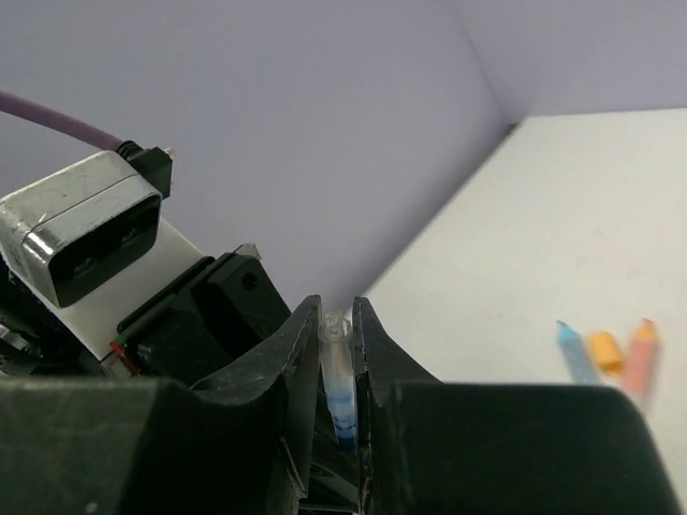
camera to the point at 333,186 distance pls roughly 29.3 inches
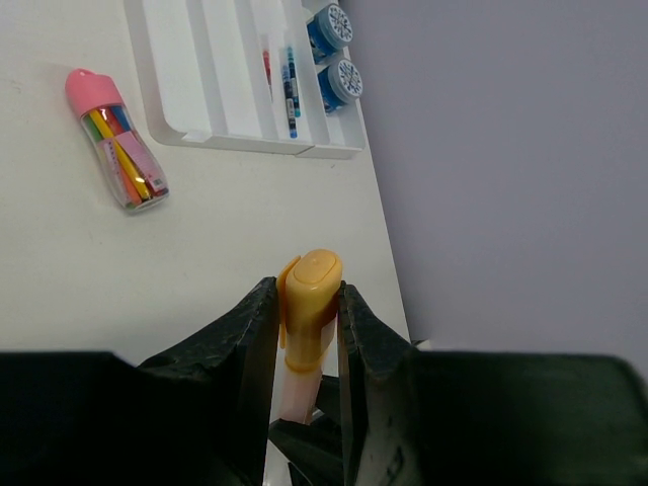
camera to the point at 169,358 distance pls roughly 3.0 inches
